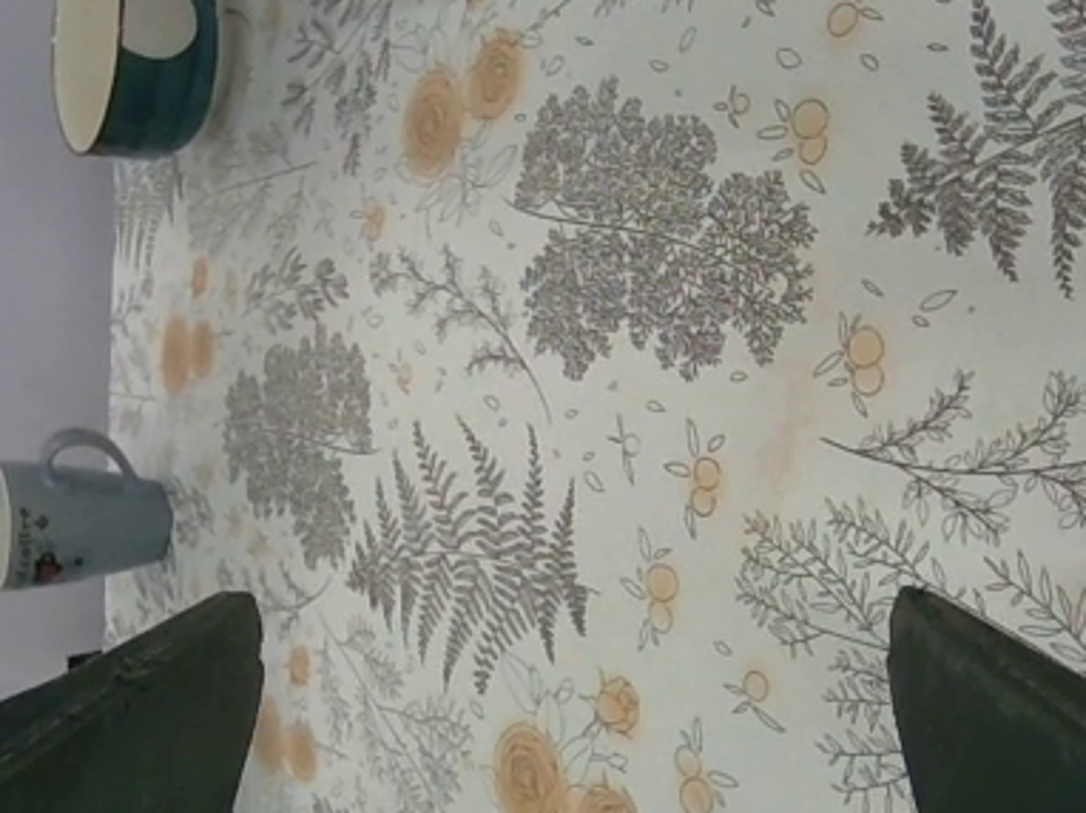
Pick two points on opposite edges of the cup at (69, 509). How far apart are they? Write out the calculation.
Physical size ≈ 7.8 cm
Edge pixels: (52, 435), (85, 576)
Apparent size = sqrt((85 - 52)^2 + (576 - 435)^2) = 145 px
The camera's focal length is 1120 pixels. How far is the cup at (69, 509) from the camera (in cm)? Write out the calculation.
Distance from the camera = focal length * physical size / apparent size = 1120 * 7.8 / 145 = 60.2 cm
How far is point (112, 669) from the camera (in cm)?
11.1
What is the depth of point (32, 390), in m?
0.72
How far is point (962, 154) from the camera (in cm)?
24.5
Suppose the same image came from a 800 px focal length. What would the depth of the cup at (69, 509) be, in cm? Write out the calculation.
Distance from the camera = focal length * physical size / apparent size = 800 * 7.8 / 145 = 43.0 cm
